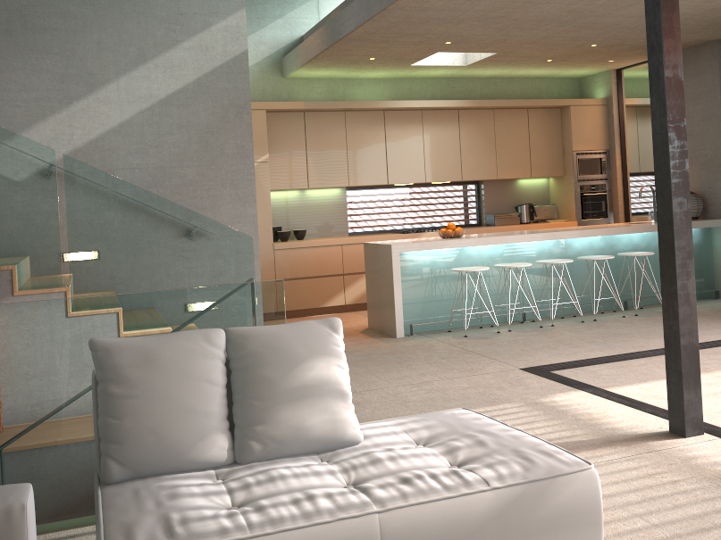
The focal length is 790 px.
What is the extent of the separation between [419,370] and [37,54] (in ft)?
13.3

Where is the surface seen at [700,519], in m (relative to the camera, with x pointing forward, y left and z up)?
(3.18, -1.33, -0.97)

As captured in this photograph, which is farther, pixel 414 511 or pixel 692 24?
pixel 692 24

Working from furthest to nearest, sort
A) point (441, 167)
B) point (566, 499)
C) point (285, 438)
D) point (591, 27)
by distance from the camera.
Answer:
point (441, 167) → point (591, 27) → point (285, 438) → point (566, 499)

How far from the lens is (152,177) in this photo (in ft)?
22.3

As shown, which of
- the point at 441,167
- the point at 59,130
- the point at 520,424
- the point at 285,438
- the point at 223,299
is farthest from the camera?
the point at 441,167

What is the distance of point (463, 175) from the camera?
10306 mm

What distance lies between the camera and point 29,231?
529cm

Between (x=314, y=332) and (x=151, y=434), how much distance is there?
0.70m

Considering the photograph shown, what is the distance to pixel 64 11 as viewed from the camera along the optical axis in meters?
6.48

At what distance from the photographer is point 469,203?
1096 cm

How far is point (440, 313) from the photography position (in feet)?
26.2

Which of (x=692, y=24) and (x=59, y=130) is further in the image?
(x=692, y=24)

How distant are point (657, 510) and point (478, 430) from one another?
32.7 inches

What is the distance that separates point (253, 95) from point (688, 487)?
7.47 metres

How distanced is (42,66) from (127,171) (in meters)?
1.10

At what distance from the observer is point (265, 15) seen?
31.8ft

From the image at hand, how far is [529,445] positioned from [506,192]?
8376 millimetres

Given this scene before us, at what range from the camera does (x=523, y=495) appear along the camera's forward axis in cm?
259

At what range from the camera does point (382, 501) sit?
2.48 meters

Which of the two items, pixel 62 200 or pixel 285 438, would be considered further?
pixel 62 200

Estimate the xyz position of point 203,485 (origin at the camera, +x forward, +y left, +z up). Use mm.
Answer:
(2733, 528, -719)

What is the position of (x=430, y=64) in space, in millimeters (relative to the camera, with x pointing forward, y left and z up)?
(9457, -851, 2506)
